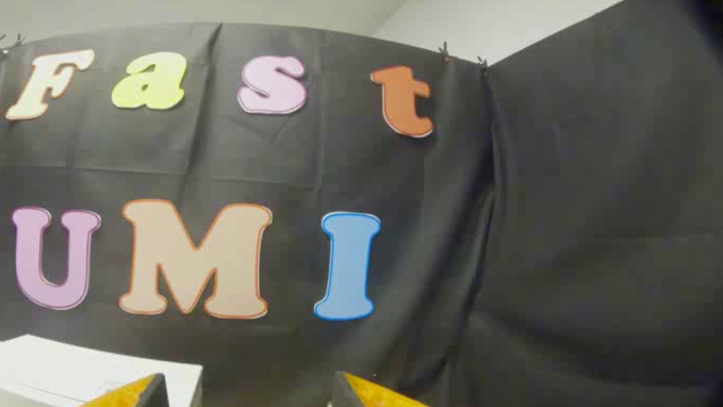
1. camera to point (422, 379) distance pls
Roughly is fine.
869 millimeters
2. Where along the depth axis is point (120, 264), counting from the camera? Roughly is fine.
628 millimeters
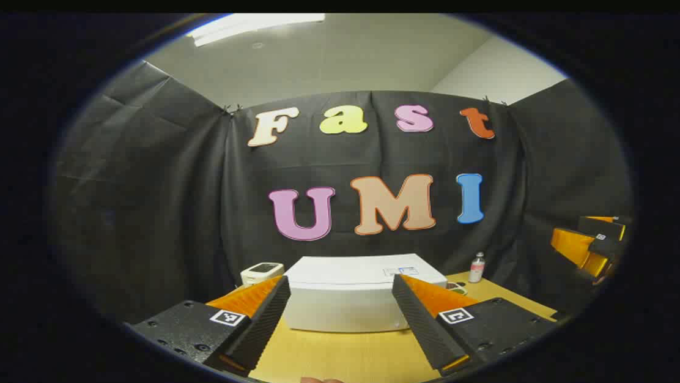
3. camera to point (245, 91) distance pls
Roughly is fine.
1462 millimeters
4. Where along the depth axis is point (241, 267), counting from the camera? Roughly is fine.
821 millimeters
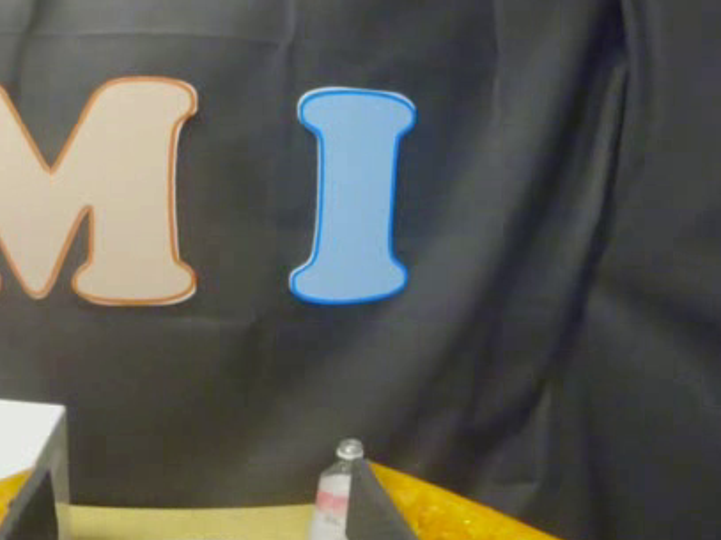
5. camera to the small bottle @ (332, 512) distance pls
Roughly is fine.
598 millimeters
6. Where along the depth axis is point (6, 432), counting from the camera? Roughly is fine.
395 millimeters
